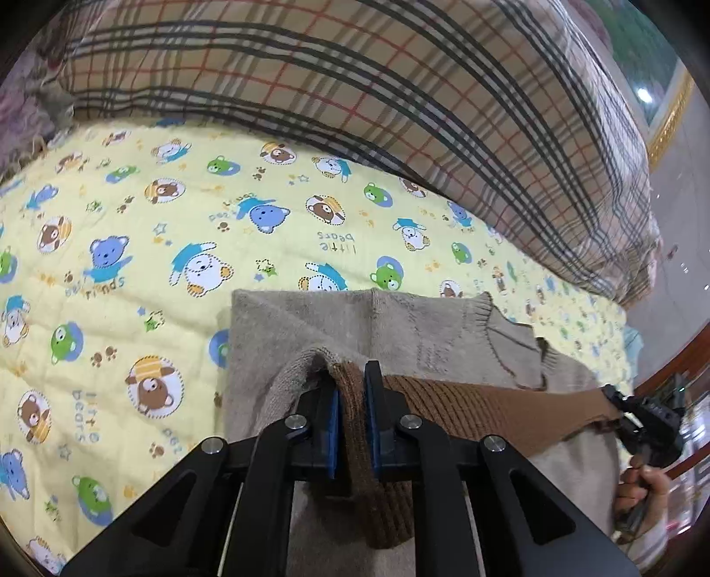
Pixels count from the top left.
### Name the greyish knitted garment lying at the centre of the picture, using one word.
Sweater

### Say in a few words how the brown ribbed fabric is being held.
Stretched between two grippers

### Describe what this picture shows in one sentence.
Two black grippers, one of them held by a person's hand, are handling a grey and brown knitted sweater on a yellow sheet printed with cartoon animals, with a plaid cloth behind it.

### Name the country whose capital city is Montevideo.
Montevideo is the capital of Uruguay.

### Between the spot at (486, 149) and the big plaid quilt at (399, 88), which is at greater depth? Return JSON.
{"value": "spot at (486, 149)"}

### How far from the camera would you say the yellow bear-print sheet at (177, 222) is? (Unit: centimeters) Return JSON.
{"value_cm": 14.4}

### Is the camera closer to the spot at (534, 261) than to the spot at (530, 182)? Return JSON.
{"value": false}

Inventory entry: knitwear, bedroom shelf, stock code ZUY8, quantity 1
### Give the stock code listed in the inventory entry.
The stock code is ZUY8.

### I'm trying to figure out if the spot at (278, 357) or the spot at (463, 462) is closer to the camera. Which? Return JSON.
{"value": "spot at (463, 462)"}

